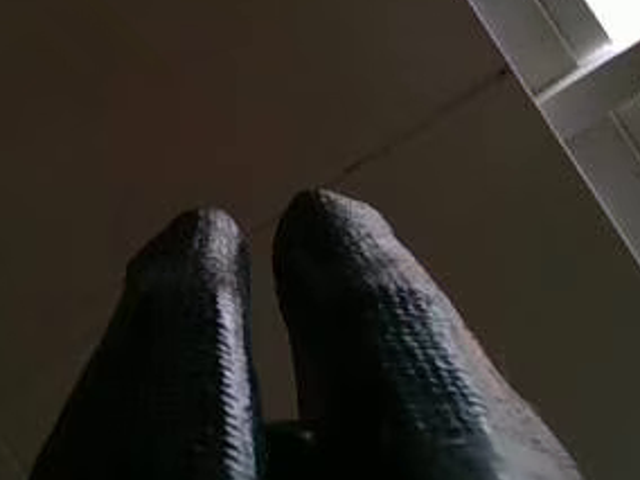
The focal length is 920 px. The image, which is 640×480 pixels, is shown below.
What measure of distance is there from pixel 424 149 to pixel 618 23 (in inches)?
5.71

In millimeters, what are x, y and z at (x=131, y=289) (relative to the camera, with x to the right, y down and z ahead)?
(-16, 4, 76)

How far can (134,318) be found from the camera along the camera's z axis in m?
0.07

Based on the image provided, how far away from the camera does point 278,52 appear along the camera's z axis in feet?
1.09

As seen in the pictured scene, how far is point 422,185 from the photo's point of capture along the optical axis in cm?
33.7

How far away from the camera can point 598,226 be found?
34.1 cm

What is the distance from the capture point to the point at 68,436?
0.06m

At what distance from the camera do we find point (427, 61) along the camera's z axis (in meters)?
0.33

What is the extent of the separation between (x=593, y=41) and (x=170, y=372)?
0.39m

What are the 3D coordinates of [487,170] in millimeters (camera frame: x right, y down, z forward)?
(59, -25, 337)

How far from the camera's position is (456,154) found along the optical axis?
336 millimetres

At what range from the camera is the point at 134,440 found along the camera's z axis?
61 mm

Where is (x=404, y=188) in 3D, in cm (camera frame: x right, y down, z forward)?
(2.9, -1.9, 33.7)

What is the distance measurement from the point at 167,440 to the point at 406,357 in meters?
0.02

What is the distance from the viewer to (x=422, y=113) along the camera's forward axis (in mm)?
335

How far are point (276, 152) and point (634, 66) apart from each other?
0.535 ft
